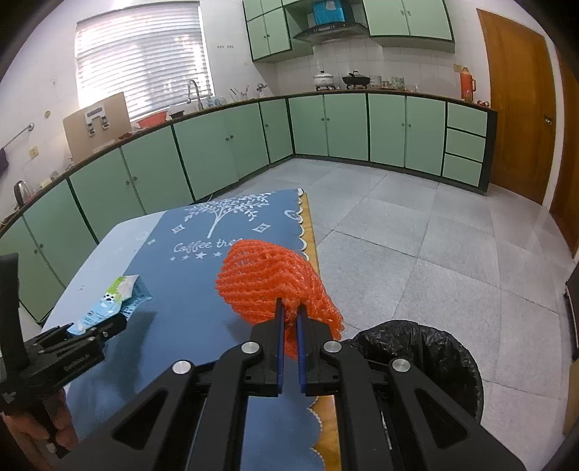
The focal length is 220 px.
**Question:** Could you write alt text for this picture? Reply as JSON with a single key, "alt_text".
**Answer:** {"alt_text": "Black robot grippers holding pieces of cloth over a blue-covered table in a kitchen with green cabinets"}

**Question:** Give me the depth of the black-lined bin located at 427,348.
**Answer:** 13.9 inches.

**Question:** Which has the larger depth value, pixel 220,129 or pixel 215,299?
**Answer:** Pixel 220,129.

**Question:** Estimate how far from the lens pixel 194,377 is.
**Answer:** 2.5 inches.

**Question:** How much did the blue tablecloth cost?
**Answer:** Can't tell from the photo

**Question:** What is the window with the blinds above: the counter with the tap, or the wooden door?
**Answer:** The counter with the tap

